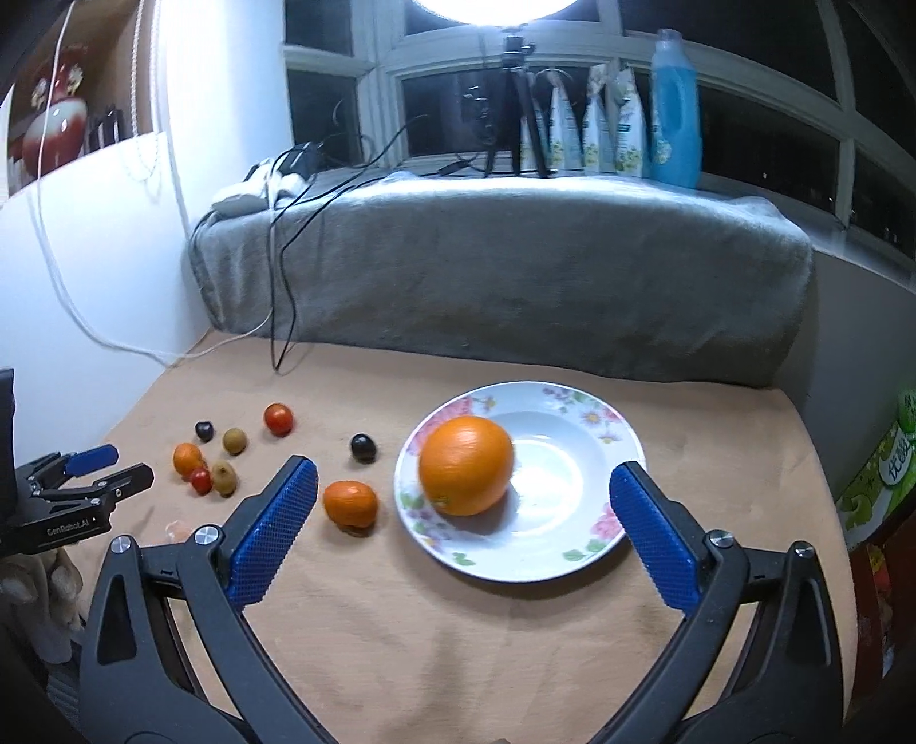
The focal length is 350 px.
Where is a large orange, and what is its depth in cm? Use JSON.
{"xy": [465, 458], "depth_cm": 20.9}
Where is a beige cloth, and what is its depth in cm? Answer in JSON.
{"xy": [399, 649], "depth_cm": 15.3}
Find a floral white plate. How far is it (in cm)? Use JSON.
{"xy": [555, 523], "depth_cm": 21.6}
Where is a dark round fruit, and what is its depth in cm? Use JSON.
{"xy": [364, 450], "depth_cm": 28.1}
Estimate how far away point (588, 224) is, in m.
0.275
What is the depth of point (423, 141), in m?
0.986
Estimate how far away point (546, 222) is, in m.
0.286
